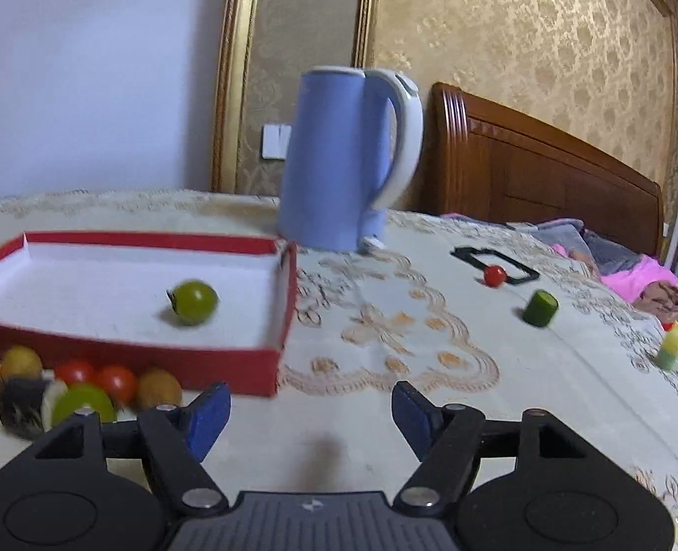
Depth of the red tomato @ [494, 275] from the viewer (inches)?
16.6 in
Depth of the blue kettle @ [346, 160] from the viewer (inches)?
16.9 in
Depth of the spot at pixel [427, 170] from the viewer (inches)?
43.9 in
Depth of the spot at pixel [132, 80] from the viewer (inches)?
31.9 in
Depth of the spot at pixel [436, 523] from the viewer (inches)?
1.9 in
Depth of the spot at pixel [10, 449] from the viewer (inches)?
4.8 in
